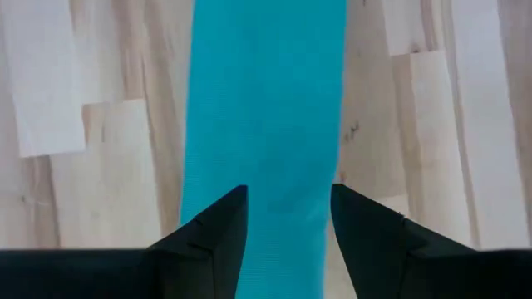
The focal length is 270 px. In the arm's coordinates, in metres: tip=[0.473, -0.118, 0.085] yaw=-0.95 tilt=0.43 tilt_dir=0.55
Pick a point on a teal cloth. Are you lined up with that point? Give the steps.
Teal cloth: at (267, 62)
Going straight down, the gripper lands at: (279, 188)
Gap right in the picture ≈ -0.008 m
Gap up in the picture ≈ 0.090 m
Picture right, in the arm's axes = (cos(yaw), sin(yaw)) = (cos(-0.95), sin(-0.95)) = (0.582, -0.813)
Picture up, in the arm's axes = (-sin(yaw), cos(yaw)) = (0.813, 0.582)
Move = gap right · picture right + gap up · picture up = -0.008 · (0.582, -0.813) + 0.090 · (0.813, 0.582) = (0.069, 0.059) m
Goal = tip + move = (0.473, -0.118) + (0.069, 0.059) = (0.542, -0.059) m
Distance to move = √(0.069² + 0.059²) = 0.091 m
Lined up (within 0.02 m)? 0.091 ≥ 0.02, so no
